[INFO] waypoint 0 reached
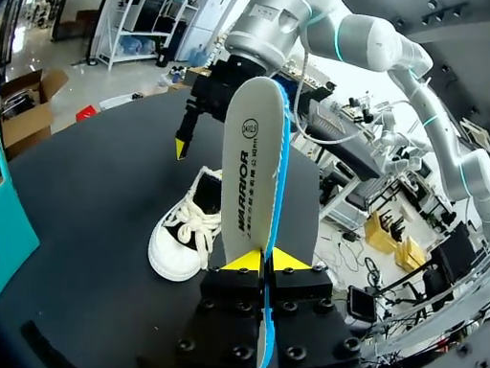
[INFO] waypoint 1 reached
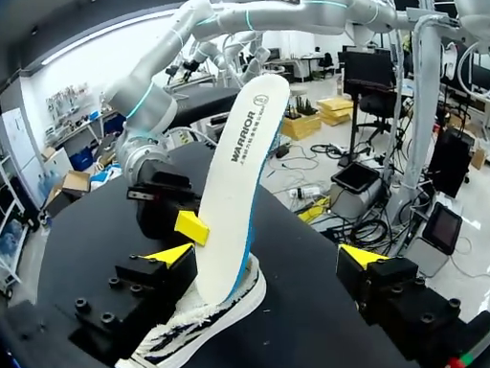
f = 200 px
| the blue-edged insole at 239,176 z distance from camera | 18.5cm. |
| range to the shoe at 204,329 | 17.7cm. |
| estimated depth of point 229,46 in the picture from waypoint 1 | 117.4cm. |
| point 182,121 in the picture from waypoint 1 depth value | 126.1cm. |
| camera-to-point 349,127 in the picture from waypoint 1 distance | 234.4cm. |
